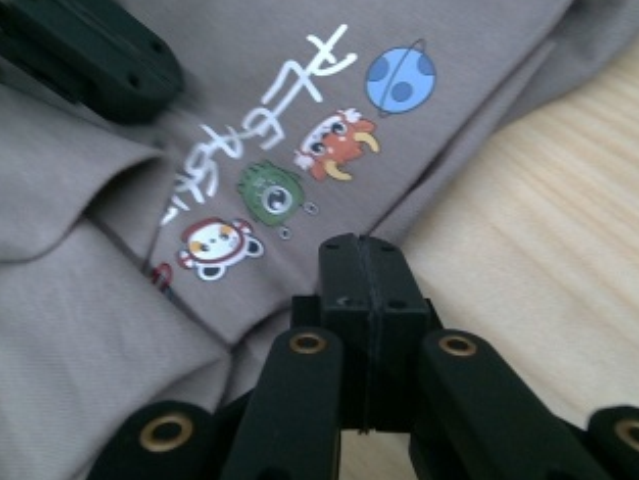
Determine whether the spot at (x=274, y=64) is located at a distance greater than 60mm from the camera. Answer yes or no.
yes

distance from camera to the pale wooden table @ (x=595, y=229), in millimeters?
~119mm

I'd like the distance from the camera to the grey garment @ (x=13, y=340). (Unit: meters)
~0.09m

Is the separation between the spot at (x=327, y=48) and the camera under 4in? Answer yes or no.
no

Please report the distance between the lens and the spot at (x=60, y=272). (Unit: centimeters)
~10cm

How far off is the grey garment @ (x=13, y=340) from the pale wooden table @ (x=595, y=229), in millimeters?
~143mm

